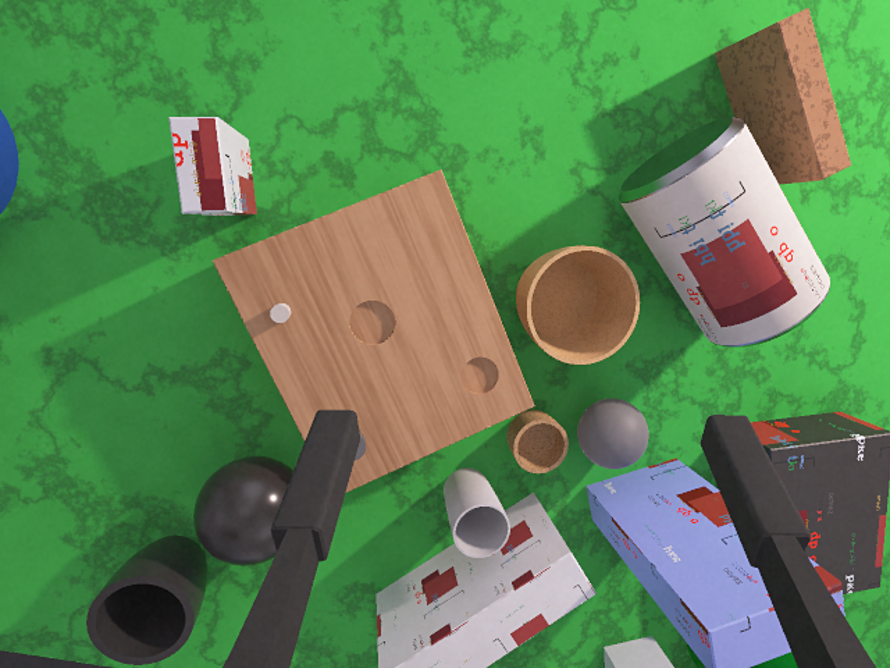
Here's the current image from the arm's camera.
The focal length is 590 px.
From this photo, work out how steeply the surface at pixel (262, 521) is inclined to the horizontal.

23 degrees

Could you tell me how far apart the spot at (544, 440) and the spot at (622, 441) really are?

5.2 centimetres

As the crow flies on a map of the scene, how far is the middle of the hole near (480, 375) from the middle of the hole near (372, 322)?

6.3 centimetres

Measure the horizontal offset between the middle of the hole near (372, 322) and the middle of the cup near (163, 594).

18.7 centimetres

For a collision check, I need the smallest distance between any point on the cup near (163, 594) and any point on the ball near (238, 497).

1.4 centimetres

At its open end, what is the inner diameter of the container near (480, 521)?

2.9 centimetres

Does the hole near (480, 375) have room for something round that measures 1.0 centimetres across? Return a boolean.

True

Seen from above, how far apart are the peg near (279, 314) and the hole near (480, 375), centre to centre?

10.5 centimetres

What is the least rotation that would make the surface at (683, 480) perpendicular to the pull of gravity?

90 degrees

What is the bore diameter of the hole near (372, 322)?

2.3 centimetres

